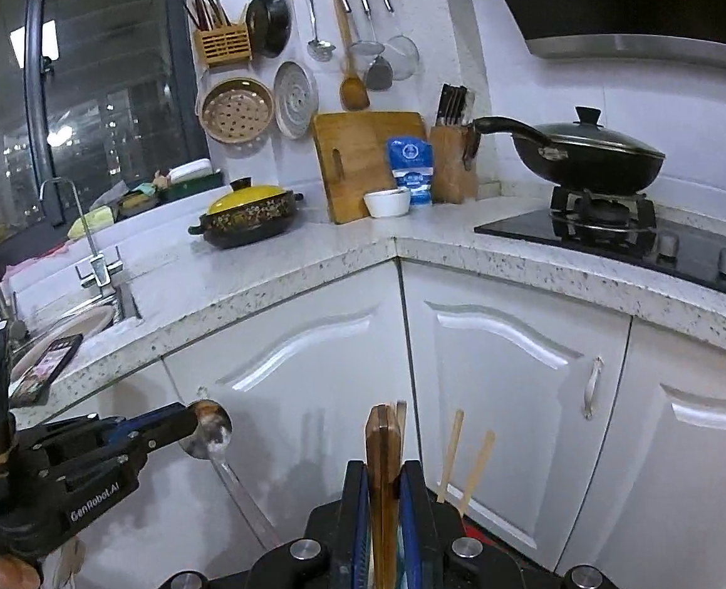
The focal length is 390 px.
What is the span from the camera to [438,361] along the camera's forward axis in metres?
0.771

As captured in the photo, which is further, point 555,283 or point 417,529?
point 555,283

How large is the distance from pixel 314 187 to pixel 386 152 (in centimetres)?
21.1

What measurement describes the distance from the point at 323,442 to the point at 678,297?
67.5 cm

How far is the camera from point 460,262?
603mm

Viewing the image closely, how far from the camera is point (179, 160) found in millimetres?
1084

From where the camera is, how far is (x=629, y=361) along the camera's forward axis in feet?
1.398

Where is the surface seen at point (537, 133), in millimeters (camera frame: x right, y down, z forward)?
(263, -266, 525)

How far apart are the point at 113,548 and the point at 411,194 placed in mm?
1017

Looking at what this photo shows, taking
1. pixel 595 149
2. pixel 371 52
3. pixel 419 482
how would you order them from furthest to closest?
pixel 371 52 → pixel 595 149 → pixel 419 482

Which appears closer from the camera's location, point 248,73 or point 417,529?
point 417,529

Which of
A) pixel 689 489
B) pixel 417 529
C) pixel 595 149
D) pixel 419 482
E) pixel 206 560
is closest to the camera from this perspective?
pixel 417 529

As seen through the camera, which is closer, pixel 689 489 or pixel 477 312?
pixel 689 489

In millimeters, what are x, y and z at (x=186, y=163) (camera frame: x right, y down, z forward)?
(-551, -441, 1096)

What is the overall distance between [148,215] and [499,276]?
898 millimetres

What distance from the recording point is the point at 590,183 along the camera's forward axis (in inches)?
23.35

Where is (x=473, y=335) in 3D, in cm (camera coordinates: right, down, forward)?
(19.6, 7.0, 66.5)

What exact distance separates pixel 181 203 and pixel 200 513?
0.805 meters

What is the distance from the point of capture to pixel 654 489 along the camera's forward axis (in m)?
0.411

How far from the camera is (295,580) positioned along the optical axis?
0.201ft

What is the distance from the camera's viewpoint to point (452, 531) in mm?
77

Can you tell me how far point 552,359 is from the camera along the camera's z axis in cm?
53.7

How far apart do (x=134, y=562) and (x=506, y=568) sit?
0.765m
